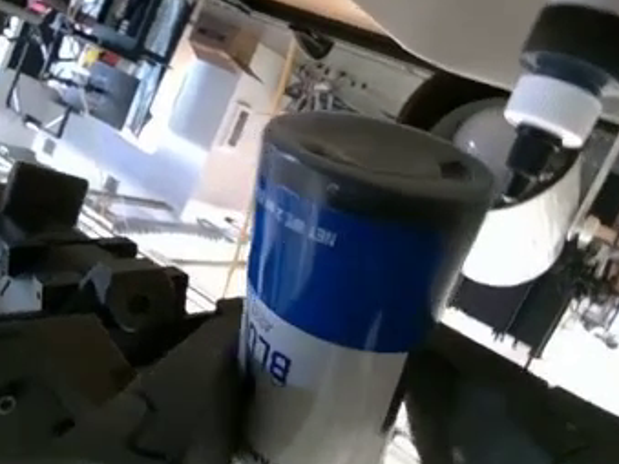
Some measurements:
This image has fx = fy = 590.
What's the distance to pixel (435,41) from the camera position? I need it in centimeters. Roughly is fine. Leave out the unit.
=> 26
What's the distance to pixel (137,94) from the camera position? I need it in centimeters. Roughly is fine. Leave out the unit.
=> 510
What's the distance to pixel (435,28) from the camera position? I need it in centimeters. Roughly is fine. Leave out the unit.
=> 25
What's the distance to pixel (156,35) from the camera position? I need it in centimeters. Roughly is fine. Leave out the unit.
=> 503
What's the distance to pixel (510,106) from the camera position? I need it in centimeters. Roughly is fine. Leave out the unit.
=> 21
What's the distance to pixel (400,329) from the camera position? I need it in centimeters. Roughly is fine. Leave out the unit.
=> 8
